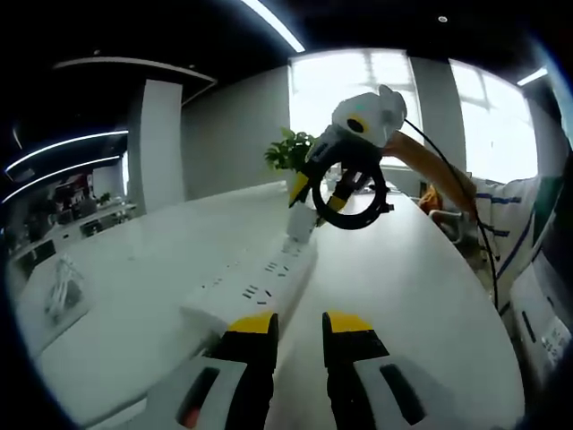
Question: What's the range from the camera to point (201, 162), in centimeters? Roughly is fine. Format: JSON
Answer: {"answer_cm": 332}

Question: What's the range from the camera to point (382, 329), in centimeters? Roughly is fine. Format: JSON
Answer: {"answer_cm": 13}

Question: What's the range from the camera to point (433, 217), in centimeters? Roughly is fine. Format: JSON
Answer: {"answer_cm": 100}

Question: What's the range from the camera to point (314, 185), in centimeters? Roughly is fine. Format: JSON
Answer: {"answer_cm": 25}

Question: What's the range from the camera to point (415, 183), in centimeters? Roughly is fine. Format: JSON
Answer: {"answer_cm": 205}

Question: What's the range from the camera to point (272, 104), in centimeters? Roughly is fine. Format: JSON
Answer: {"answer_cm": 261}

